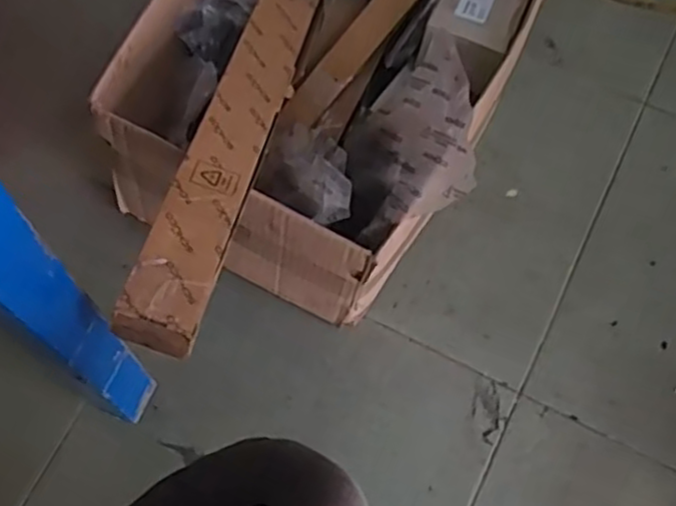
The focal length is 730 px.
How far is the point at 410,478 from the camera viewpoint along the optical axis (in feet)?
2.476

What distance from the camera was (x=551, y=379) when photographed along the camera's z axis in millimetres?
811

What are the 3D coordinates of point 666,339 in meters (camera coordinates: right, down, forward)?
(0.358, 0.097, 0.847)

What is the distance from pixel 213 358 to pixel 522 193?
1.346ft

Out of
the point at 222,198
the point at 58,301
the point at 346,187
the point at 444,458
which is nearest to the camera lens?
the point at 58,301

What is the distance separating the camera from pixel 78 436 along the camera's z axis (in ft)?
2.409

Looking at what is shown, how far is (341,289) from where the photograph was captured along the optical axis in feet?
2.398

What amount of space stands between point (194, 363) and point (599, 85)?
607 millimetres

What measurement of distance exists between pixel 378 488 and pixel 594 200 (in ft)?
1.399

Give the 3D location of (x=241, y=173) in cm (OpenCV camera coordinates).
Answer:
(-8.2, -6.7, 62.3)

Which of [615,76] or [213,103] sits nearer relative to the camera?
[213,103]

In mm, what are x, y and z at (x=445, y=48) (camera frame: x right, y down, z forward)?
(90, -175, 661)

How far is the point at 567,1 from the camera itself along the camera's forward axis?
992 millimetres

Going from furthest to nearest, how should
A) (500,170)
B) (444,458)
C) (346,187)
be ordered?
1. (500,170)
2. (444,458)
3. (346,187)

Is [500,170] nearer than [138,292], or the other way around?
[138,292]

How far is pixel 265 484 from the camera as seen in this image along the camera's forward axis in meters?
0.427

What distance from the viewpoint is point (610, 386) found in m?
0.816

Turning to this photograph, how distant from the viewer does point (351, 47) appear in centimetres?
77.7

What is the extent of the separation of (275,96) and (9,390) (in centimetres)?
53.9

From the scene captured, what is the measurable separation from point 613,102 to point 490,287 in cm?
30.1

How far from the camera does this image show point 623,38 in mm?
994

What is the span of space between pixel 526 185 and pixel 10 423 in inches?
28.48

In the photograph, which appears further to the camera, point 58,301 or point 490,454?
point 490,454
